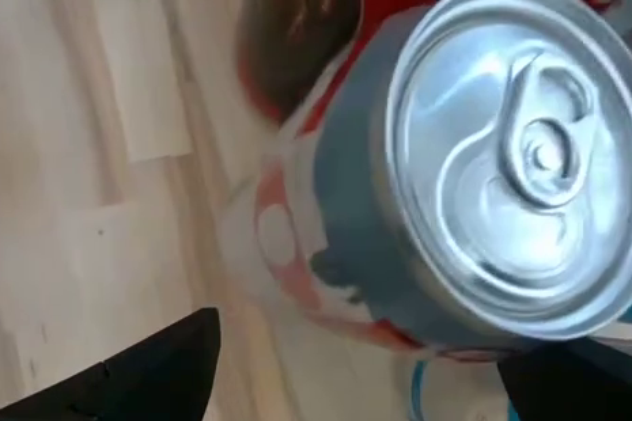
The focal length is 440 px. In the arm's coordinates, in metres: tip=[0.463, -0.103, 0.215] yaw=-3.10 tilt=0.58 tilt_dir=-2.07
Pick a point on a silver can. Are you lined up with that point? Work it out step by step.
Silver can: pixel (447, 217)
Going straight down, the gripper lands at: (361, 321)
Offset right in the picture ≈ -0.006 m (measured parallel to the ground, though from here the point appears right of the landing spot)
Offset up in the picture ≈ 0.017 m
Picture right, in the arm's axes = (cos(yaw), sin(yaw)) = (cos(-3.10), sin(-3.10)) = (-0.999, -0.042)
Picture up, in the arm's axes = (-sin(yaw), cos(yaw)) = (0.042, -0.999)
Move = offset right × picture right + offset up × picture up = -0.006 × (-0.999, -0.042) + 0.017 × (0.042, -0.999) = (0.007, -0.017) m
New position = tip + move = (0.463, -0.103) + (0.007, -0.017) = (0.470, -0.120) m
Length of the move = √(0.007² + (-0.017)²) = 0.018 m
Lined up (within 0.02 m)? 0.018 < 0.02, so yes
